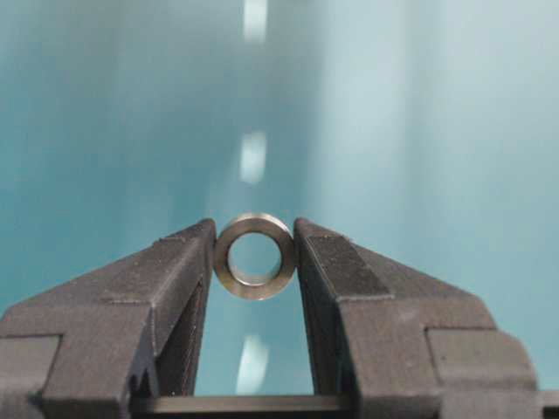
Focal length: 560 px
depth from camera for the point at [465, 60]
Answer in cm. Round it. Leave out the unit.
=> 26
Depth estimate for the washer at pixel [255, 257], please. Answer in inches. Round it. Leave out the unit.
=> 9
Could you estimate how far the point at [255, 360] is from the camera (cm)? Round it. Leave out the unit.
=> 21
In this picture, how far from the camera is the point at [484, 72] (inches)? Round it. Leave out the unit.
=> 10
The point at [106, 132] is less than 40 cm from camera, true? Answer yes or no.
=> Yes
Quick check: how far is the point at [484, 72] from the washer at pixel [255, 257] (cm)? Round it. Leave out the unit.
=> 14
